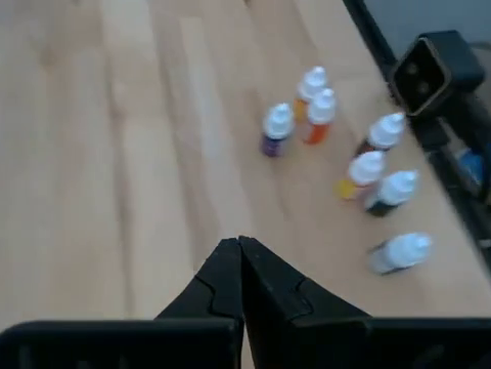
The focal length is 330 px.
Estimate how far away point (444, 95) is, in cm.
22.2
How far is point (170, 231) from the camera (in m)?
0.23
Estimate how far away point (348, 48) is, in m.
0.30
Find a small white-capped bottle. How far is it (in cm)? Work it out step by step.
Location: (368, 164)
Edge pixels: (351, 164), (372, 185)
Apparent span = sqrt((372 - 351)^2 + (185 - 164)^2) = 30 px
Actual span ≈ 1.8 cm
Depth = focal length * actual span / apparent span = 330 * 1.8 / 30 = 19.8 cm
